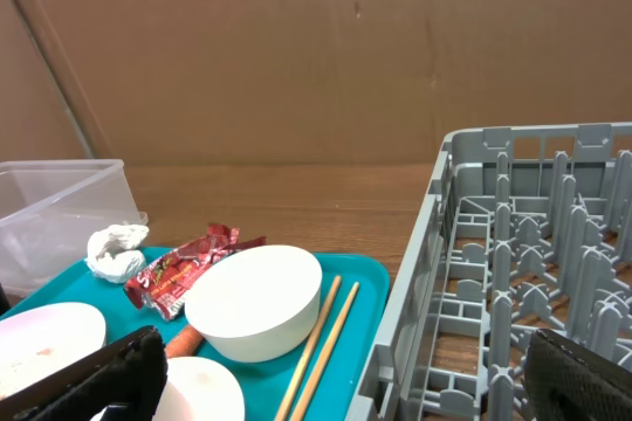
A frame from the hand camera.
Query: In image coordinates, is the end effector's position right of the carrot?
[A] Yes [B] No
Result: [A] Yes
Query: Would a 15 inches advance along the gripper axis move the fingertips beyond the level of the carrot?
[A] Yes [B] No
Result: [A] Yes
Query: gripper needs to avoid the bowl at (252, 302) — move left or right?
[A] right [B] left
Result: [A] right
